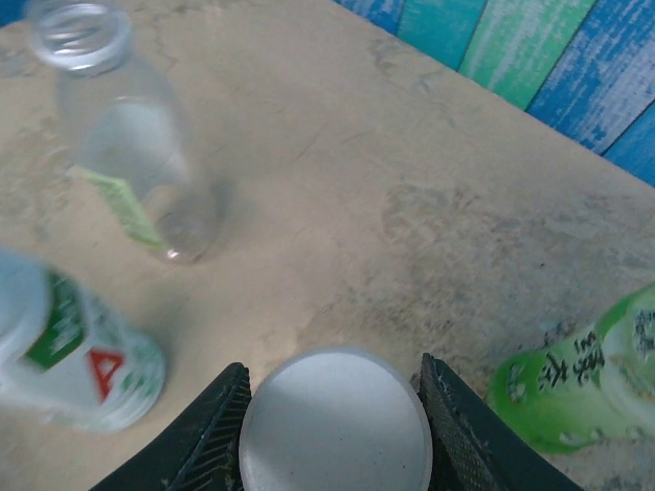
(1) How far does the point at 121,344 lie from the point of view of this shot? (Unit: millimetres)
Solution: 225 mm
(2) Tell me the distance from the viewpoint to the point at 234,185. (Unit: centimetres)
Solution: 38.0 cm
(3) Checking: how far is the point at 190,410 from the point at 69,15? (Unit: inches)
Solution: 7.8 in
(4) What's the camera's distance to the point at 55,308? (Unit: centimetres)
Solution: 17.0 cm
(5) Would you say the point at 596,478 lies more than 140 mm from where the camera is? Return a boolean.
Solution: True
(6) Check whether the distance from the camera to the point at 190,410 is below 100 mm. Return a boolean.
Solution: True
